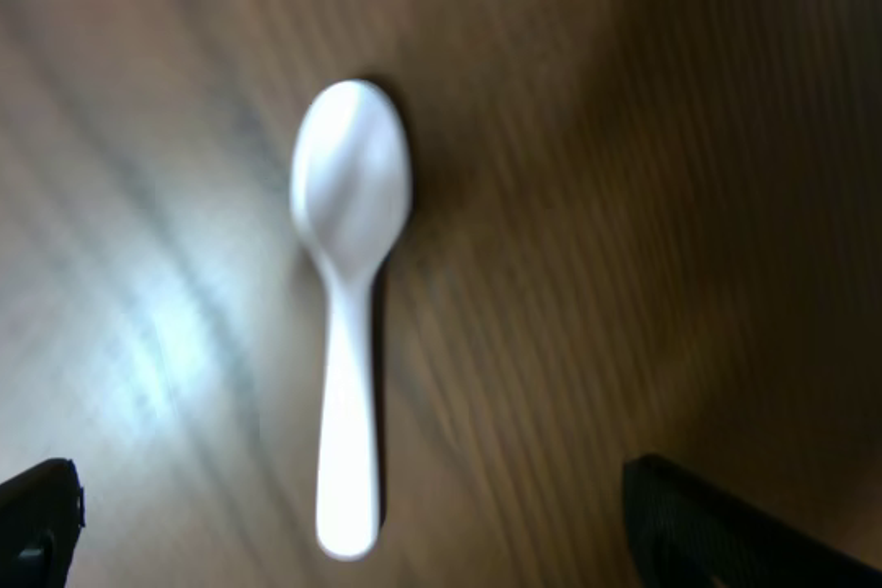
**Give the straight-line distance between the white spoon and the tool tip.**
9.1 cm, roughly.

